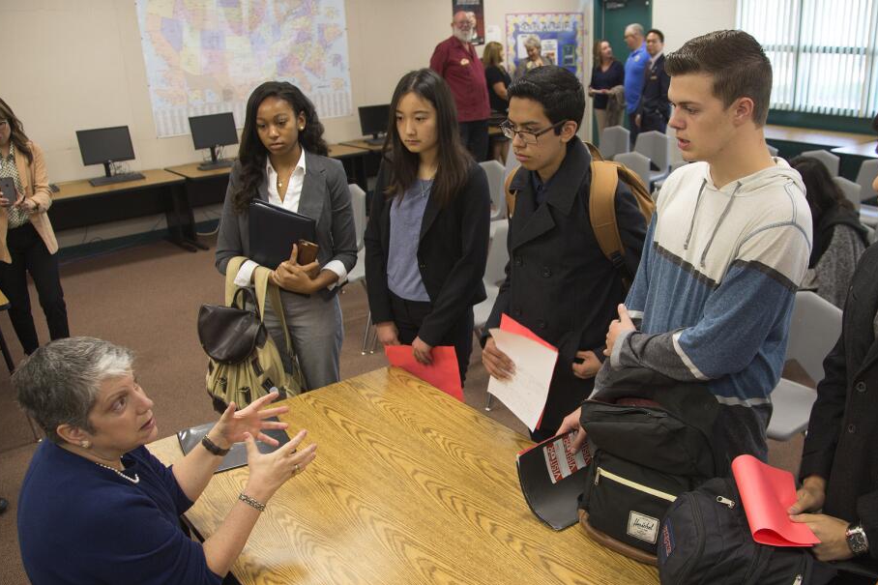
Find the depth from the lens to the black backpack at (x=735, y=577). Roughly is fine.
I'd estimate 1.8 metres.
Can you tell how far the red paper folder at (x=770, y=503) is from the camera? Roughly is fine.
Its depth is about 1.9 metres.
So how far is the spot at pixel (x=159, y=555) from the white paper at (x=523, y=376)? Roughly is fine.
About 1.1 metres apart.
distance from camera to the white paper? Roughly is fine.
It's about 2.6 metres away.
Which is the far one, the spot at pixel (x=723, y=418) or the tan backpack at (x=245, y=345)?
The tan backpack at (x=245, y=345), I'd say.
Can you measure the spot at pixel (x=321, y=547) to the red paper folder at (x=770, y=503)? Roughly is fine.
It comes to 1.0 metres.
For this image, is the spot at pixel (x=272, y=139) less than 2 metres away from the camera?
no
